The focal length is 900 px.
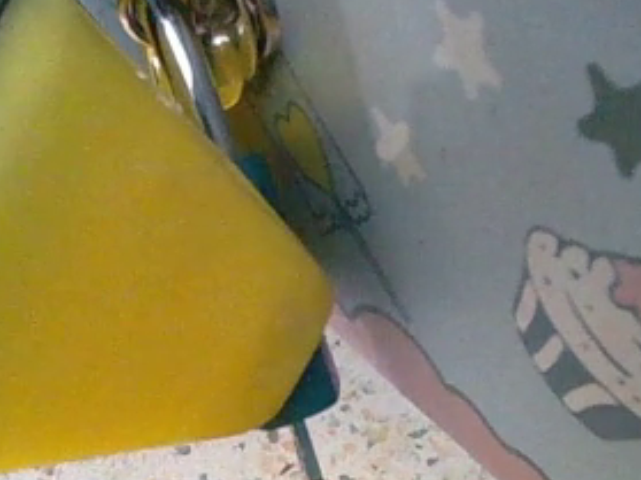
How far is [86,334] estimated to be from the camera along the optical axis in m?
0.062

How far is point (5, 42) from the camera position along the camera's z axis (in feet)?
0.172

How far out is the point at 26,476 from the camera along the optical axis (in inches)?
6.80

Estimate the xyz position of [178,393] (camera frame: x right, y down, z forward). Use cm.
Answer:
(-1.1, 1.2, 7.2)

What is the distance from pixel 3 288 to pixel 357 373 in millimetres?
113

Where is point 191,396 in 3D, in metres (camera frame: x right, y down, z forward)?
(-0.010, 0.013, 0.074)

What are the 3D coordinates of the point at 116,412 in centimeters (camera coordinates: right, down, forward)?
(-1.5, 1.3, 6.8)

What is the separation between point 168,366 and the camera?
2.75 inches

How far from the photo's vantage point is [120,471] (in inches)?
6.58

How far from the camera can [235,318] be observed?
74mm

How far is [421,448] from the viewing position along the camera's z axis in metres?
0.152

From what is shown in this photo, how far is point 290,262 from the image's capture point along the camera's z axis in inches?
3.05

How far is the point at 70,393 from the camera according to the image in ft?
0.208
